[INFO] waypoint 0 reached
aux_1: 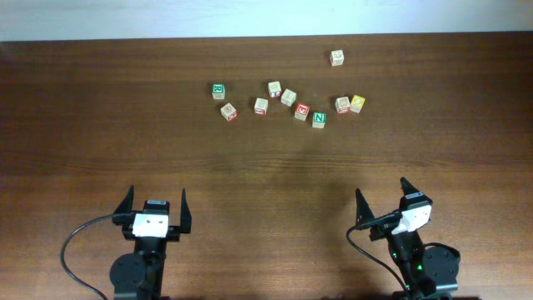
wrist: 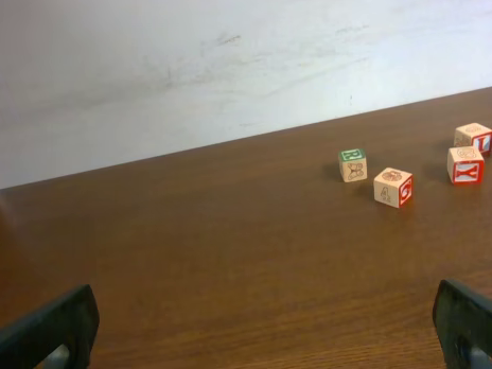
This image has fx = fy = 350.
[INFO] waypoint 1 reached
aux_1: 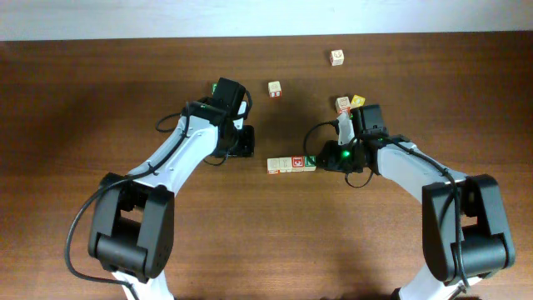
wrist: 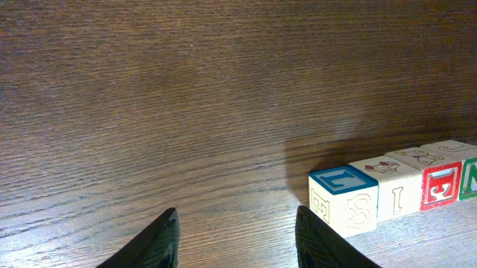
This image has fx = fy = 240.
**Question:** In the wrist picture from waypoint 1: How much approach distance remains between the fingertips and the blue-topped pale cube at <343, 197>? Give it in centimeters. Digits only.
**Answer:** 3.7

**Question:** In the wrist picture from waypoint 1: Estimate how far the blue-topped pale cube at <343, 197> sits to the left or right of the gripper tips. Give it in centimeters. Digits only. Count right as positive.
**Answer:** 6.0

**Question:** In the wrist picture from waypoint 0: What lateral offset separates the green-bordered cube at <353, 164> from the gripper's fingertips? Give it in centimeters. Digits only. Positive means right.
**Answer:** 10.5

